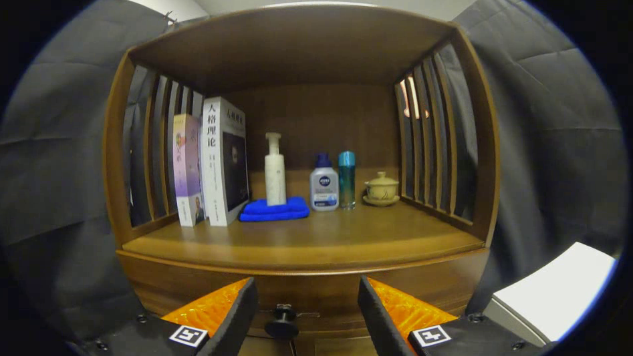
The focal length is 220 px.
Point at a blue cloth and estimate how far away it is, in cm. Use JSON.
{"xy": [258, 212], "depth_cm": 40.1}
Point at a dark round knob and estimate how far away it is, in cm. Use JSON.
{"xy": [282, 328], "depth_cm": 19.1}
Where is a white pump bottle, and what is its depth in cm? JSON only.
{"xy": [276, 185], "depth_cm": 45.0}
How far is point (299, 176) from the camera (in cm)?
55.4
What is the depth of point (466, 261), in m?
0.210
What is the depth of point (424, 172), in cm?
40.2
